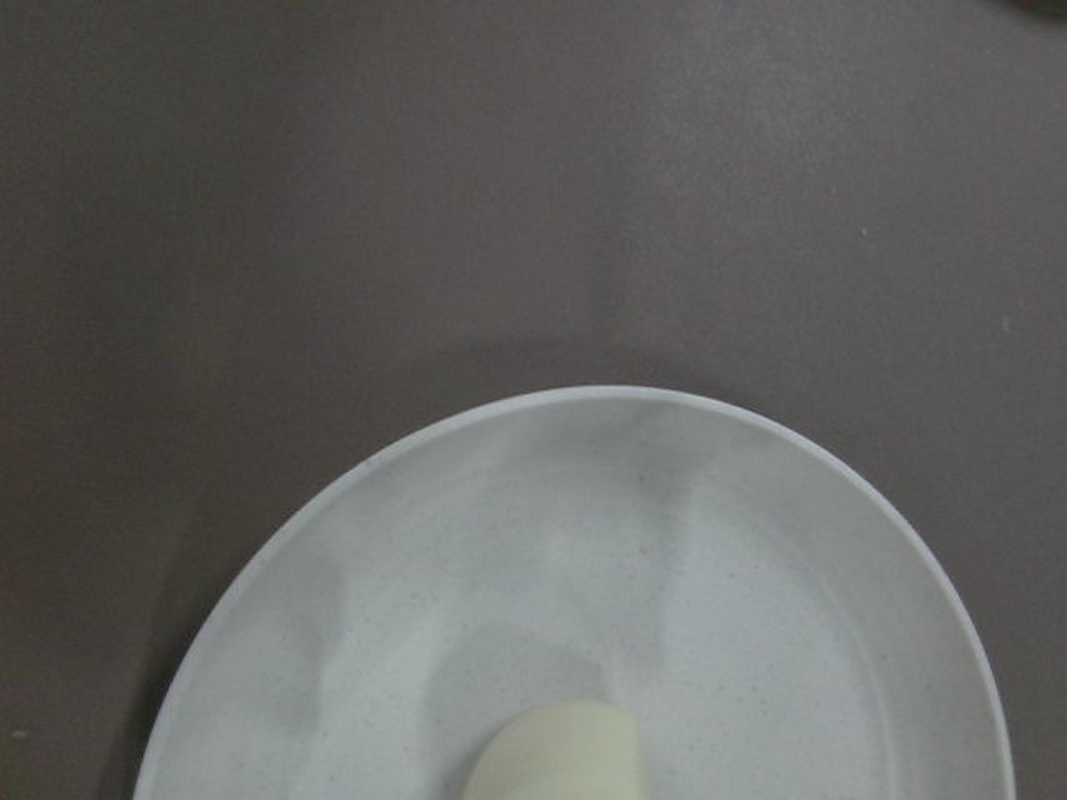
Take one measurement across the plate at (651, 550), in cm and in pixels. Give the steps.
True span ≈ 16.7 cm
Opposite edges: (225, 593), (956, 593)
Span in pixels = 956 − 225 = 731 px
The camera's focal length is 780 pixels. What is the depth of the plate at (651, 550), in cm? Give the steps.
Distance = focal length × true span ÷ span in pixels = 780 × 16.7 ÷ 731 = 17.8 cm
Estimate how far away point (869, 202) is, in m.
0.222
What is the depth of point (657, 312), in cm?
20.7
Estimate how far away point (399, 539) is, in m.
0.177
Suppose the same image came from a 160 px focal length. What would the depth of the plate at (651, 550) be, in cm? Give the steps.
Distance = focal length × true span ÷ span in pixels = 160 × 16.7 ÷ 731 = 3.7 cm
